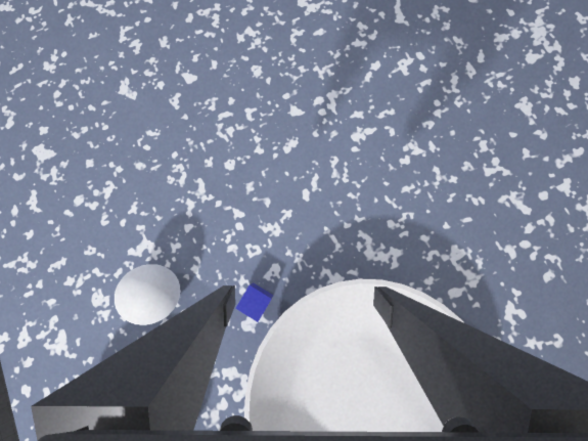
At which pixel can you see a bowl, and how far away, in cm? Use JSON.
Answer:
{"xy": [337, 367], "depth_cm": 19.0}

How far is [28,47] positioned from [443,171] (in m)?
0.416

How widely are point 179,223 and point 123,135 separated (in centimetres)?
10.1

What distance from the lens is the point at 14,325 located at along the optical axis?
0.198m

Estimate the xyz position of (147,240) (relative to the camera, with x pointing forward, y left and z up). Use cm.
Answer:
(20.9, 12.6, -1.7)

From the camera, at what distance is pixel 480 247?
0.208 metres

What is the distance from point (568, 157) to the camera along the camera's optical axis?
0.220 metres

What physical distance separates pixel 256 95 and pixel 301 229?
131mm

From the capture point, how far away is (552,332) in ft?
0.650

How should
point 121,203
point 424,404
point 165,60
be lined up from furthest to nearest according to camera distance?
point 165,60 > point 121,203 > point 424,404

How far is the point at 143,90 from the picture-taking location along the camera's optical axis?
232 millimetres

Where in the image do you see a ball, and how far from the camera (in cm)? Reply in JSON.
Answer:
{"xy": [147, 294], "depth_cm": 16.3}

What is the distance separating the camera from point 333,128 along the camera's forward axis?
0.225 m

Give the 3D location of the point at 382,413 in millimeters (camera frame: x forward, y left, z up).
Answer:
(185, -64, -140)

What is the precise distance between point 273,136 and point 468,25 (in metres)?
0.211

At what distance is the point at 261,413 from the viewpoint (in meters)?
0.166

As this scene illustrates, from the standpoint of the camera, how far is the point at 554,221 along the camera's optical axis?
21.1 cm

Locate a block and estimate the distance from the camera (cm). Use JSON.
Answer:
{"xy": [254, 302], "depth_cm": 18.3}

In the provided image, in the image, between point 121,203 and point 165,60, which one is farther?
point 165,60

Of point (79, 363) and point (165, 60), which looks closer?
point (79, 363)
